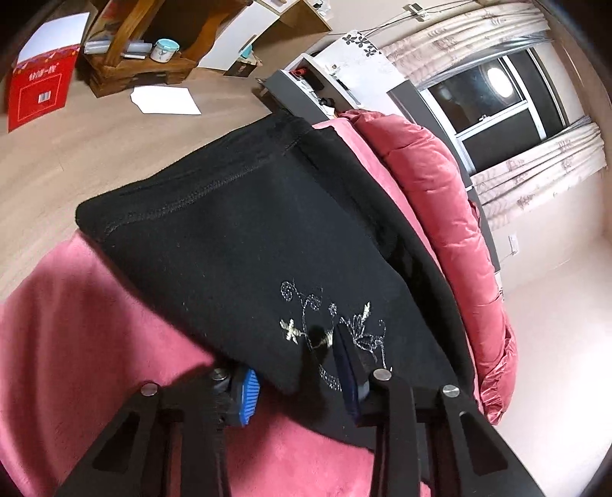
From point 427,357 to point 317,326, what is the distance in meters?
0.170

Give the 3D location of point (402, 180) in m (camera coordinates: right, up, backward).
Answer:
(0.278, 0.238, -0.573)

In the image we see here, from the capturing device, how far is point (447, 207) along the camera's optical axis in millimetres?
544

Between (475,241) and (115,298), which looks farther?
(475,241)

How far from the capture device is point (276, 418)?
0.320ft

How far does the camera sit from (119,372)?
62mm

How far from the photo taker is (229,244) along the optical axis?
11.5 centimetres

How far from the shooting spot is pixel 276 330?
4.39 inches

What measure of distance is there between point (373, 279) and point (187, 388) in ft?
0.560

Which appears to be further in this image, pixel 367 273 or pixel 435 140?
pixel 435 140

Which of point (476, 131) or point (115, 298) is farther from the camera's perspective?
point (476, 131)

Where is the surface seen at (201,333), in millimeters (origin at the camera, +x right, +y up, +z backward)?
(-42, -28, -90)

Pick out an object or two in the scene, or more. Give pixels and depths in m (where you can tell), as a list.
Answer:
- pink bedspread (69, 344)
- black pants (245, 245): 0.122 m

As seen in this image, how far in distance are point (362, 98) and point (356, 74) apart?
0.196 metres

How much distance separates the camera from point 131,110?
54.0 cm

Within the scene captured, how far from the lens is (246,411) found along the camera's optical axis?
0.070 meters

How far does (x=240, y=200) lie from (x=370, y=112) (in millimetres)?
616

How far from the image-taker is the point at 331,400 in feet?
0.376
